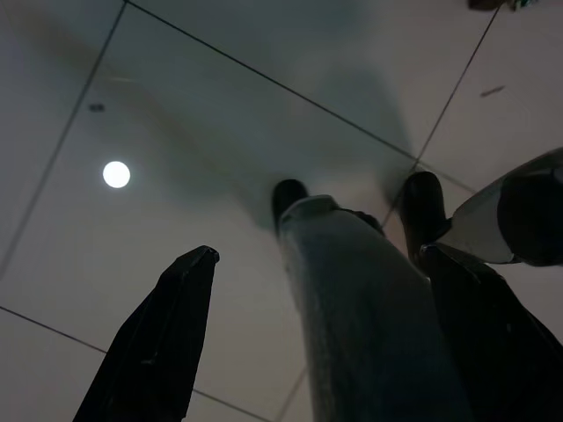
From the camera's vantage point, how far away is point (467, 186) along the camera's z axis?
2.170 ft

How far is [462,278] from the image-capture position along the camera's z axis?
91 millimetres

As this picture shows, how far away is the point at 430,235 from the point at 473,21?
39.4 centimetres

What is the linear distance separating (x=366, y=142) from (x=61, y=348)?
645 mm

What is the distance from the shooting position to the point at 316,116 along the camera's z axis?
0.614m

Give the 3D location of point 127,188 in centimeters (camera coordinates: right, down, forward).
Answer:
(-26.9, -3.4, 59.6)

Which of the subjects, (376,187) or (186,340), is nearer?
(186,340)

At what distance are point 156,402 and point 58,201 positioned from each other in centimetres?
62.8

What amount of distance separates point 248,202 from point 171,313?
542 mm

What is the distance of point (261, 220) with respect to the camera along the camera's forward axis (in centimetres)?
62.4

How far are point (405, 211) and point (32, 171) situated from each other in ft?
2.053

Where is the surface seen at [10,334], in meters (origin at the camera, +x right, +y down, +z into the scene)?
(-0.471, 0.214, 0.599)

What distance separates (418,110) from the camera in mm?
633

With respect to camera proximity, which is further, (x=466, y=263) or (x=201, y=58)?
(x=201, y=58)

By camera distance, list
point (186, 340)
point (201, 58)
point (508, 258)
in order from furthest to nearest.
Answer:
1. point (201, 58)
2. point (508, 258)
3. point (186, 340)

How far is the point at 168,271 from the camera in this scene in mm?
92

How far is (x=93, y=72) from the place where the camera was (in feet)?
1.853

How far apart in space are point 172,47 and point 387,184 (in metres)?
0.432

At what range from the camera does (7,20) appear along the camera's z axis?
1.786 ft

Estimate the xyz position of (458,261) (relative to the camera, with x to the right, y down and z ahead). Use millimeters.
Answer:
(45, 14, 94)

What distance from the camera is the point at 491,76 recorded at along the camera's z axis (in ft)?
2.106

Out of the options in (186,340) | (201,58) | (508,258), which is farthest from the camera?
(201,58)
